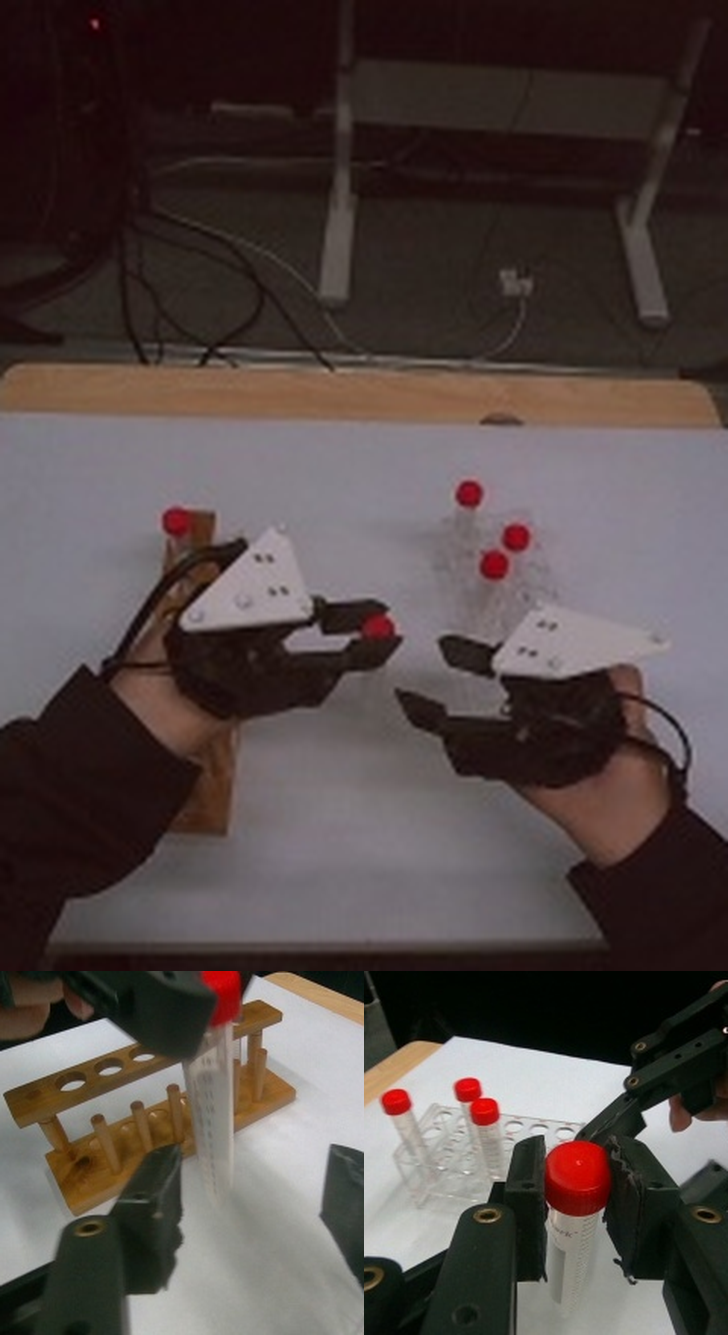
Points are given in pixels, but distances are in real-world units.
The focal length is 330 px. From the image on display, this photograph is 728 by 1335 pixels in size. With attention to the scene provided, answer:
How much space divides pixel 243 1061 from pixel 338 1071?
0.373 ft

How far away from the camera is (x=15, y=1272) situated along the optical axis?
24.9 centimetres

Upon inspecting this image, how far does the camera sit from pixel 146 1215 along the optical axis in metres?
0.072

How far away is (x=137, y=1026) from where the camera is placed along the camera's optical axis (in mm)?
87

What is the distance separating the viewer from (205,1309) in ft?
0.705

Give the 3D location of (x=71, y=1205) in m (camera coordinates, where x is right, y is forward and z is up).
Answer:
(-0.083, 0.265, -0.040)

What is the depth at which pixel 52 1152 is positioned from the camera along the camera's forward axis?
11.93 inches

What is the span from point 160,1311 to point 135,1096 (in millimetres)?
230

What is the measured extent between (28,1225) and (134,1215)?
0.768 feet

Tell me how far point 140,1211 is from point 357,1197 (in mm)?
52

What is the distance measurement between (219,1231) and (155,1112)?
0.135 m

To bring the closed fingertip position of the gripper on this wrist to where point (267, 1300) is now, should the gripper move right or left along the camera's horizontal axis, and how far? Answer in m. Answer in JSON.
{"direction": "right", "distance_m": 0.035}

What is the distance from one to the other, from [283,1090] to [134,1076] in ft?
0.519

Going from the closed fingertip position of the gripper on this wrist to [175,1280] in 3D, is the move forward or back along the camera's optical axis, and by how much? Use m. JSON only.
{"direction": "forward", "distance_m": 0.120}

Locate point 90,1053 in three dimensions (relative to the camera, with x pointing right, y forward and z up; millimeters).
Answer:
(-116, 440, 128)

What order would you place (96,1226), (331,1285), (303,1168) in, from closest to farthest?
(96,1226) < (331,1285) < (303,1168)

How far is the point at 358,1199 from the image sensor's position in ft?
0.248

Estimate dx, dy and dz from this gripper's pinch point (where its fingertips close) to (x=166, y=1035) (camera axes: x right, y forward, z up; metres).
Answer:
(-0.026, -0.027, 0.036)

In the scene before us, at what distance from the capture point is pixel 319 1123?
315 millimetres

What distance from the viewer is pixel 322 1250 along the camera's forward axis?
0.230 meters

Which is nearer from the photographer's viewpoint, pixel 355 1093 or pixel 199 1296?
pixel 199 1296

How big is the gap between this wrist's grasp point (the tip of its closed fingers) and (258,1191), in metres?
0.168

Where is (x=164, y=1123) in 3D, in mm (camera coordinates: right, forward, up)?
(-15, 314, 28)

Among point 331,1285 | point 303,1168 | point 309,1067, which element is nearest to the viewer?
point 331,1285

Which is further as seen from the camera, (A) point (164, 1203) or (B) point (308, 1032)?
(B) point (308, 1032)

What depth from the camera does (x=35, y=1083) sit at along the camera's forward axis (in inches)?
9.92
